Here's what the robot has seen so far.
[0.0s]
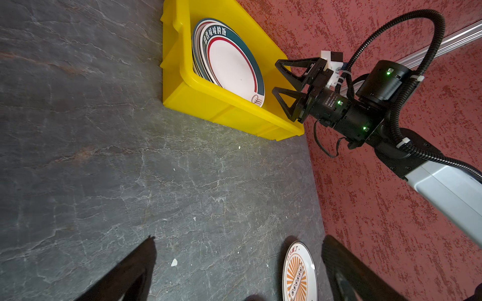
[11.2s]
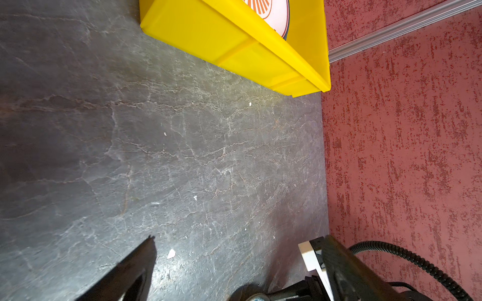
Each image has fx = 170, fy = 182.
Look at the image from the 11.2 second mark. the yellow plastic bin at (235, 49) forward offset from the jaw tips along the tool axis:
17.3 centimetres
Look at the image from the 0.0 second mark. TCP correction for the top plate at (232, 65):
Left 1.6 centimetres, then up 7.4 centimetres
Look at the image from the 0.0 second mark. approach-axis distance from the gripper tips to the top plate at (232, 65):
36.1 centimetres
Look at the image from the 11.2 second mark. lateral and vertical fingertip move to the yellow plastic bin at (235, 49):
Left 0.5 centimetres, then up 9.6 centimetres
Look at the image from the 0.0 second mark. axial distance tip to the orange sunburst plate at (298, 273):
18.8 centimetres
